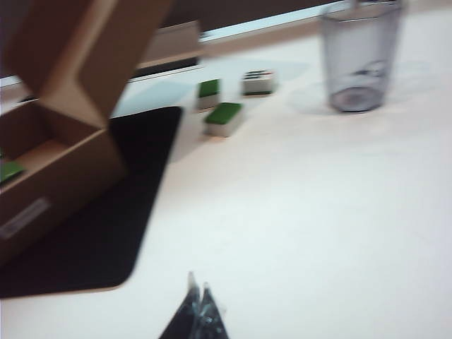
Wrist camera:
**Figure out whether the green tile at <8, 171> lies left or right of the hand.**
Left.

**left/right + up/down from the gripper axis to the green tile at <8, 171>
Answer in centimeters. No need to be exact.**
Left by 21 cm / down by 9 cm.

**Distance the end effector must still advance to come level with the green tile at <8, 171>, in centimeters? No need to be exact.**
About 20 cm.

